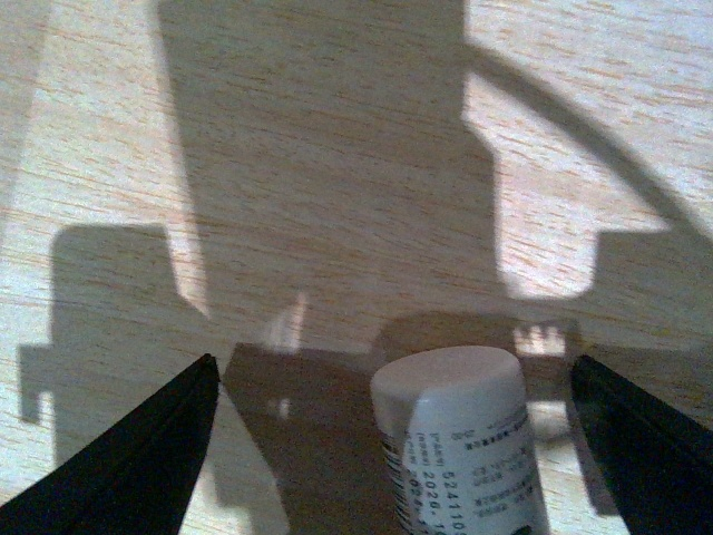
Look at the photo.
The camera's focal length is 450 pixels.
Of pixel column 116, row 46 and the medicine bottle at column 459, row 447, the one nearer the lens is the medicine bottle at column 459, row 447.
